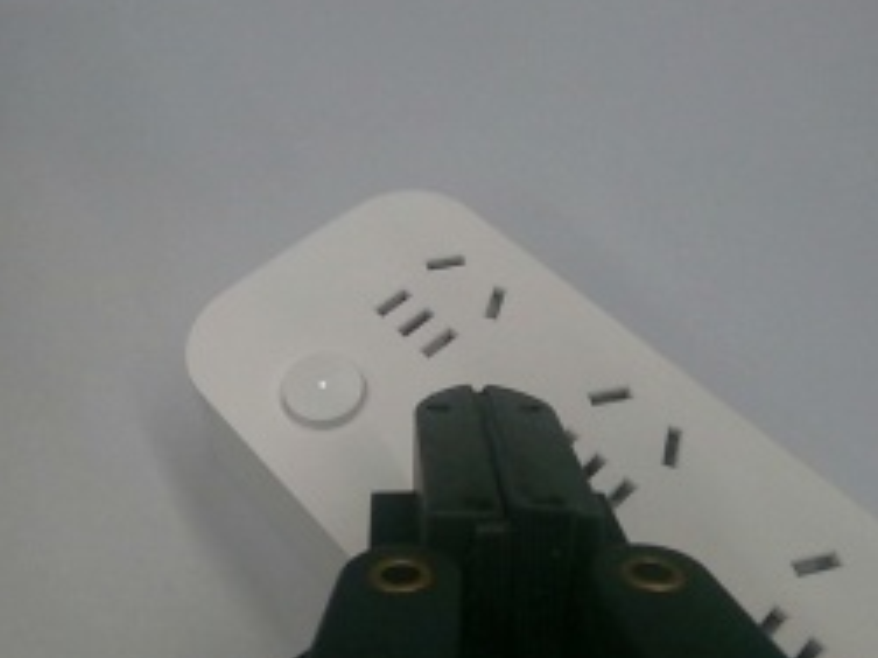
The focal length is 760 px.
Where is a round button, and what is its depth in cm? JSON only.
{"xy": [320, 383], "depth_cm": 13.5}
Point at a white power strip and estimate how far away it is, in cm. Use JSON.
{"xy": [407, 306], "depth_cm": 14.6}
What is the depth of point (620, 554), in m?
0.07
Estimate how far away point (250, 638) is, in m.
0.14
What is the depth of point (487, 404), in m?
0.09
